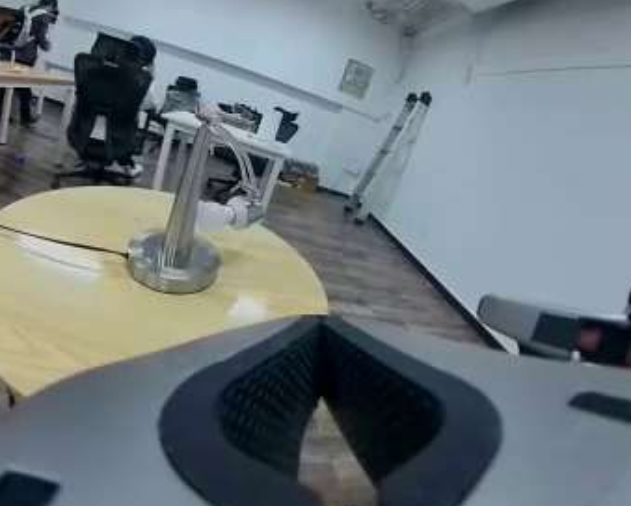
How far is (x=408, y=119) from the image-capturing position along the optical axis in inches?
124.56

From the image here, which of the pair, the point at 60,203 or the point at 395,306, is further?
the point at 395,306

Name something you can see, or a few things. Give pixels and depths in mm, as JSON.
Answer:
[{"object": "lamp", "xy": [175, 239], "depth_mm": 397}]

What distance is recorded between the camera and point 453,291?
96.03 inches

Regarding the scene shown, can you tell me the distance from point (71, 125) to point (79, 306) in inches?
76.38

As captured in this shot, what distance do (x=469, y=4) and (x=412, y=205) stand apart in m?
2.36

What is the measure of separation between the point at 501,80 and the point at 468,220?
4.613ft

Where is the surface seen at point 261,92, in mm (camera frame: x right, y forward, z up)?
(-848, 3744, 2419)

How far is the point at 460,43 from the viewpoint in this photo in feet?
8.34

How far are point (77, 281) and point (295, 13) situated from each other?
4.59m

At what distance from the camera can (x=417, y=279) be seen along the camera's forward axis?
2662mm

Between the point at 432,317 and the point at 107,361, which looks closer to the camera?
the point at 107,361

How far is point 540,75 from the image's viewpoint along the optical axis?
5.406ft

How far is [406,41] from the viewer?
11.828 ft

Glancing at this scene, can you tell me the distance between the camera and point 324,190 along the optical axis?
4607 millimetres

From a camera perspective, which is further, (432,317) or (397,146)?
(397,146)

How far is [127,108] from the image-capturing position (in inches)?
56.22

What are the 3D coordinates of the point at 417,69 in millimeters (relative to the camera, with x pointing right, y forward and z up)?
(1534, 3349, 2599)
